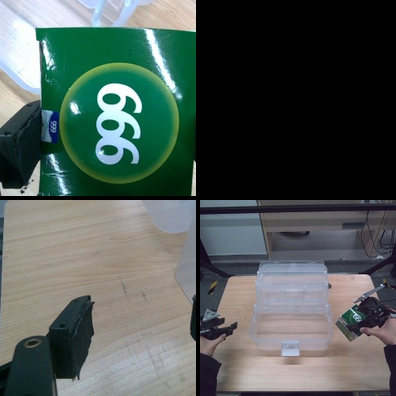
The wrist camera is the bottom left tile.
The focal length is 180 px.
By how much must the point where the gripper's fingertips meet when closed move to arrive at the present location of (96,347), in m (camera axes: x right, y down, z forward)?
(-0.027, 0.046, 0.078)

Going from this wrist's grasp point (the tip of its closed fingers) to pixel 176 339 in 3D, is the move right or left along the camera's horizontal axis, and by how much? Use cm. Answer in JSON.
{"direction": "right", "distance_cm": 5.8}

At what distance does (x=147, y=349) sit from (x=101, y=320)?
0.06 m

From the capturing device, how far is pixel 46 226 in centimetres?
31.2

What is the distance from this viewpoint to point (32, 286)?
0.794ft

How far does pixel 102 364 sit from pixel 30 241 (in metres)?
0.22

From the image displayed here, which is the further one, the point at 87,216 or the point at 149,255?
the point at 87,216

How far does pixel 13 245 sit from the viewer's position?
291 millimetres

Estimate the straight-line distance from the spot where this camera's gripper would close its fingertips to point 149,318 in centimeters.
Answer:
9.6

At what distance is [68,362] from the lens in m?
0.07

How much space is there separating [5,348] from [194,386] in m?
0.19

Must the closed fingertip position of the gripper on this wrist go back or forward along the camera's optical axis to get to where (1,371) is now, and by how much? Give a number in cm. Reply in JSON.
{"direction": "back", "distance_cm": 4.3}

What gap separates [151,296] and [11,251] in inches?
8.48

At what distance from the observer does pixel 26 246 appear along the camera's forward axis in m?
0.29

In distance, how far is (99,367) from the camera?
0.577ft

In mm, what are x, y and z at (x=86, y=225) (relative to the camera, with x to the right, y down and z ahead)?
(-18, -123, 306)

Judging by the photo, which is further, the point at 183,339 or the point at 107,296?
the point at 107,296

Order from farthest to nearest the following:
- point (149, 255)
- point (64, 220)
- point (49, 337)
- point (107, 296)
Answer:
point (64, 220) → point (149, 255) → point (107, 296) → point (49, 337)

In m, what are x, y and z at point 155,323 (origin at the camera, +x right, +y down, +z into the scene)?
(0.066, 0.029, 0.194)

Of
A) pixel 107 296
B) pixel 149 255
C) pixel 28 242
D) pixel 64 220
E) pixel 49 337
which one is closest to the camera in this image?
pixel 49 337

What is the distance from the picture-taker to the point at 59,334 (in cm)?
7.1

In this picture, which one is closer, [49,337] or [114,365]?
[49,337]

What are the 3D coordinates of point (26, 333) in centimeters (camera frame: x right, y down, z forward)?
(-7.6, 3.9, 20.4)

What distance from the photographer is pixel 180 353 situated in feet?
0.57

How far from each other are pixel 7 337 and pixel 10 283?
7.7cm

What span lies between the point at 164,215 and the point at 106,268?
0.387 feet

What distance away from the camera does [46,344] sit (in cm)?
6.9
